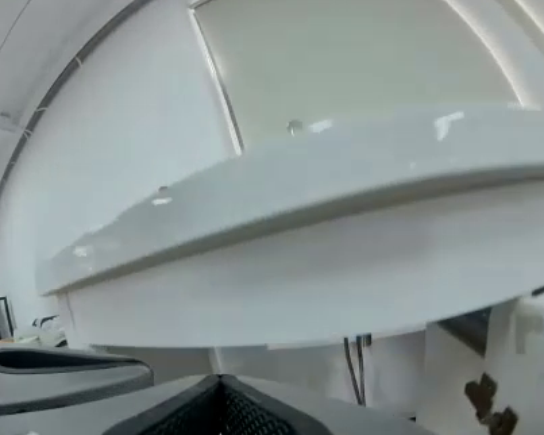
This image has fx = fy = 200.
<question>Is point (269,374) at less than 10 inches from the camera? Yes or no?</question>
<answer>no</answer>
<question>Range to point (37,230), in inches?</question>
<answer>39.3 inches</answer>
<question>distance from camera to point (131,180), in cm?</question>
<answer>79.9 centimetres</answer>
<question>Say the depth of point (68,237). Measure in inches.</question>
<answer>34.1 inches</answer>
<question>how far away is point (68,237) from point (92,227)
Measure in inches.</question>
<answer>12.0 inches</answer>
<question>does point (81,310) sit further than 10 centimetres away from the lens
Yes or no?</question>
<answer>yes</answer>
